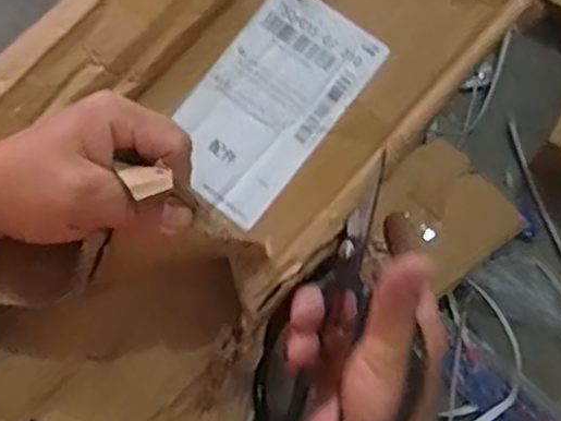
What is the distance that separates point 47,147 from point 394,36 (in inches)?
7.88

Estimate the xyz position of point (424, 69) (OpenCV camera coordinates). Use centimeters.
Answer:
(8.0, -7.9, 40.6)

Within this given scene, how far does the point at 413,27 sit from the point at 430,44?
0.014 metres

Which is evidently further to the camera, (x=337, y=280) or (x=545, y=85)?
(x=545, y=85)

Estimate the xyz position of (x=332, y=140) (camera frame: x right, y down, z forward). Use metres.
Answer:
(0.028, -0.039, 0.399)

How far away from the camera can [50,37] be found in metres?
0.407

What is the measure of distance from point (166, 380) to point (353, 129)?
17.0cm

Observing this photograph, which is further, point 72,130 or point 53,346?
point 53,346

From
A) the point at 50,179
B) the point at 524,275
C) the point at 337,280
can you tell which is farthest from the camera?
the point at 524,275

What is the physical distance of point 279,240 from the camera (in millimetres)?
395

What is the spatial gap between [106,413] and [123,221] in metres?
0.103

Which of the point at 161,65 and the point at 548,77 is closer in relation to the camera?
the point at 161,65

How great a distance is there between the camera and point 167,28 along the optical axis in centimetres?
41.1

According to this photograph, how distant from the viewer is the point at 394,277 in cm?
31.9

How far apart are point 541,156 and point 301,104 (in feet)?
2.023

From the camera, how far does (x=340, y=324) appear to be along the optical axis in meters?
0.392

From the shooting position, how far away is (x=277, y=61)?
412mm

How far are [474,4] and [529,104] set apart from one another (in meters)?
0.596

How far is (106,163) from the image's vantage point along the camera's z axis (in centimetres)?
34.4

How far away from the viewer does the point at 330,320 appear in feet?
1.290

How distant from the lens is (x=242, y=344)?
0.393 metres

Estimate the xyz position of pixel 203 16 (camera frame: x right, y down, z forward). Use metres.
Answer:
(-0.044, -0.111, 0.413)

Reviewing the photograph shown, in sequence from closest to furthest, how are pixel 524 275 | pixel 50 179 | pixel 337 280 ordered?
1. pixel 50 179
2. pixel 337 280
3. pixel 524 275
